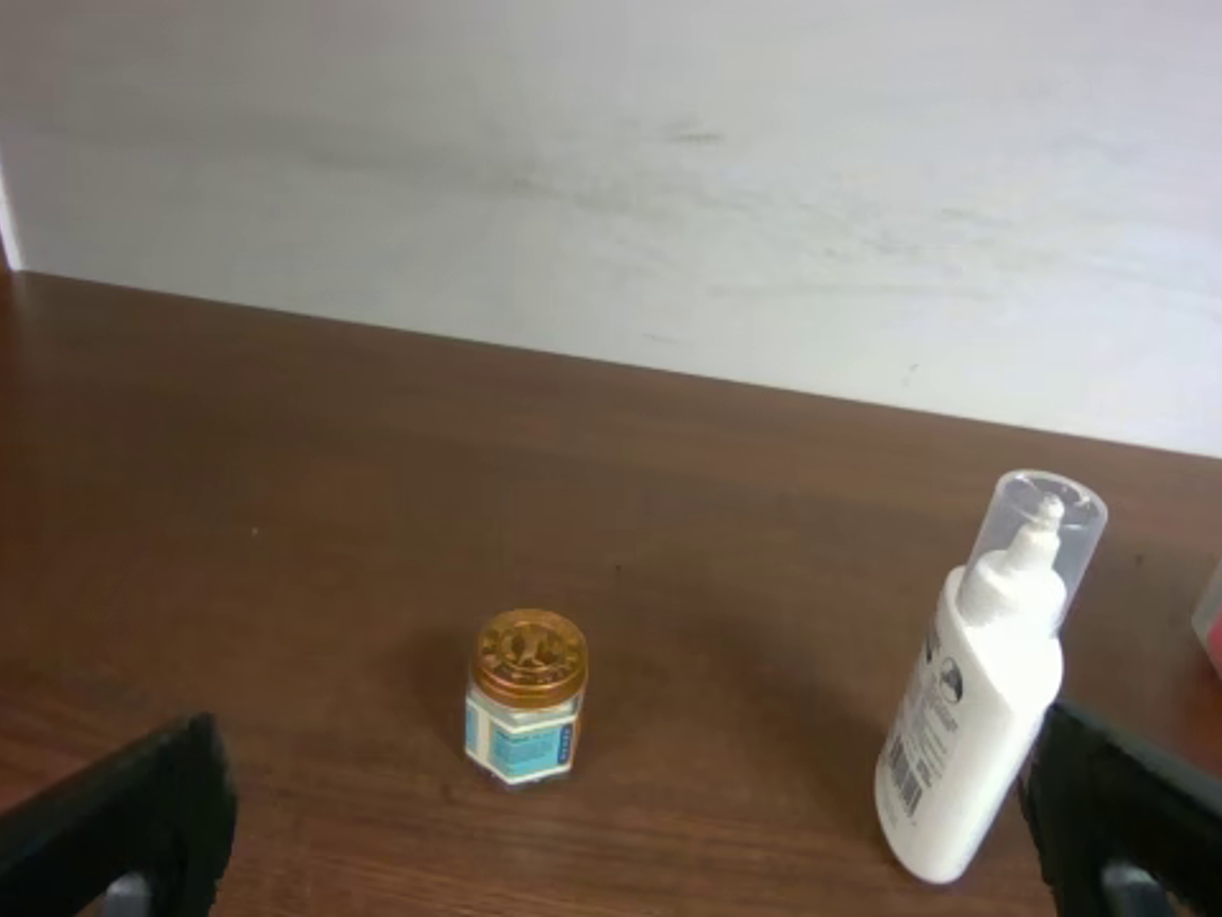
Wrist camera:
Determine the length of the small gold-lidded jar. Use centimetres. Return JSON.
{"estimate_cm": 6.0}
The small gold-lidded jar — how wide is it in reality (centimetres)? Return JSON.
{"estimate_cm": 3.8}
Which is the closer of the two, the bottle seen at (983, 686) or the small gold-lidded jar? Return JSON.
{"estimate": "bottle"}
